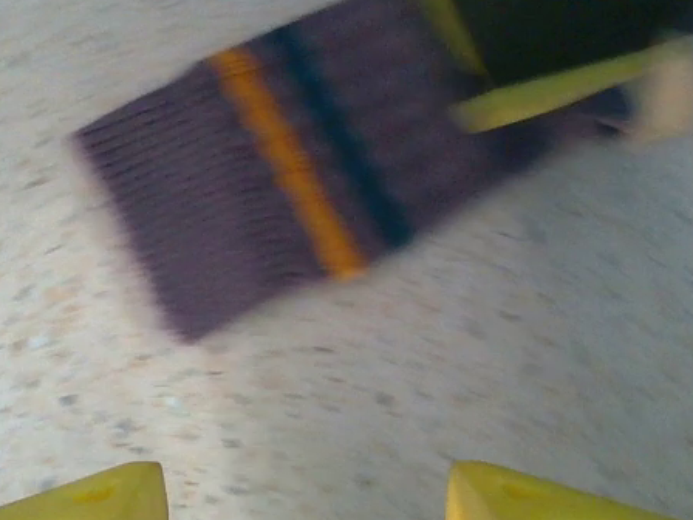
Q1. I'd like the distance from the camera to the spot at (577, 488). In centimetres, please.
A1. 18.8 centimetres

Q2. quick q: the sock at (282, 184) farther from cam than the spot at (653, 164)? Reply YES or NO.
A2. NO

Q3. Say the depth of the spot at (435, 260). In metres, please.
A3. 0.196 metres

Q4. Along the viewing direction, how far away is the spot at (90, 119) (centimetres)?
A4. 18.4 centimetres

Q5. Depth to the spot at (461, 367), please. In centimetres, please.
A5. 18.9 centimetres

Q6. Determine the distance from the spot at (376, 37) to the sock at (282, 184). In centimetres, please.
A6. 6.0 centimetres

